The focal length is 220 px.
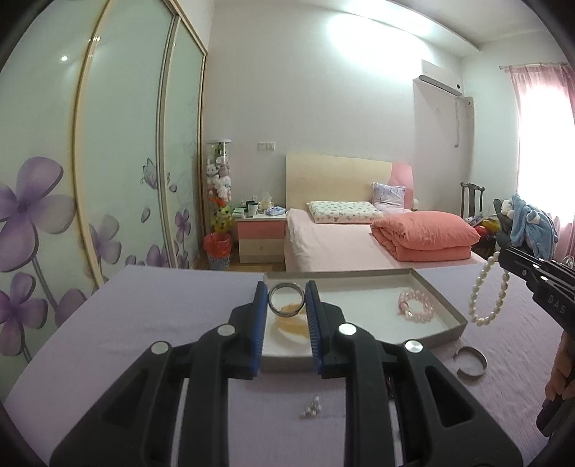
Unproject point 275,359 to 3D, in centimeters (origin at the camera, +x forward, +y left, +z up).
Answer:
(22.6, 1.4, -14.5)

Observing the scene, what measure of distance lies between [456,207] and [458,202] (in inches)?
2.99

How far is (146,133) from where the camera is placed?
1048 mm

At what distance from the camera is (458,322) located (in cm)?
26.3

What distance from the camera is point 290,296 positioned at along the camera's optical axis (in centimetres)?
13.3

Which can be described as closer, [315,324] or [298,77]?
[315,324]

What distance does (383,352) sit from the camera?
0.07 metres

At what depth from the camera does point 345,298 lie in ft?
1.28

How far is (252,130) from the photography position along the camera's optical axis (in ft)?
6.69

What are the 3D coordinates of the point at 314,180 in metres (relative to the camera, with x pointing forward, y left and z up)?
(2.173, -0.280, 0.544)

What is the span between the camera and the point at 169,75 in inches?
41.99

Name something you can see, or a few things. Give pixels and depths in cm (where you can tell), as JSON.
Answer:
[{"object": "pink bead bracelet", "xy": [415, 305]}, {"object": "silver bangle", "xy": [286, 304]}, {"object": "grey tray", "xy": [444, 304], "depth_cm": 31.0}, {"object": "open silver cuff", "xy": [470, 363]}]

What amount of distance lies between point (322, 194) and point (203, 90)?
1.70 metres

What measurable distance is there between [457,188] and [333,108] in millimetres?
2053

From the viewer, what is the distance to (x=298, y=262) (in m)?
1.30

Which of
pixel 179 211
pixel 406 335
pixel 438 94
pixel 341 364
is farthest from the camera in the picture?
pixel 438 94

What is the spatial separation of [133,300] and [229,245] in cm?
164.4

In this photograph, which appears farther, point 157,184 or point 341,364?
point 157,184
